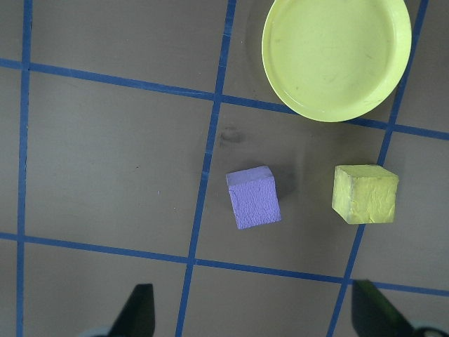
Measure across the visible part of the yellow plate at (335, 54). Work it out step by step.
Real size ≈ 18.0 cm
Edge pixels: (263, 60), (407, 60)
Size in pixels = 407 - 263 = 144 px
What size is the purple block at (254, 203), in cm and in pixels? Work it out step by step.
Real size ≈ 7.4 cm
Edge pixels: (248, 170), (259, 224)
Size in pixels = sqrt((259 - 248)^2 + (224 - 170)^2) = 55 px
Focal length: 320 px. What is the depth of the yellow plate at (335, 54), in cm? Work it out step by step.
Distance = focal length * real size / size in pixels = 320 * 18.0 / 144 = 40.0 cm
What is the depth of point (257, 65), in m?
0.41
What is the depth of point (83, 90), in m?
0.41
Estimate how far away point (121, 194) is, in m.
0.45
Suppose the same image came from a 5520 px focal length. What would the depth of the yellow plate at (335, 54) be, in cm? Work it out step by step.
Distance = focal length * real size / size in pixels = 5520 * 18.0 / 144 = 690.0 cm
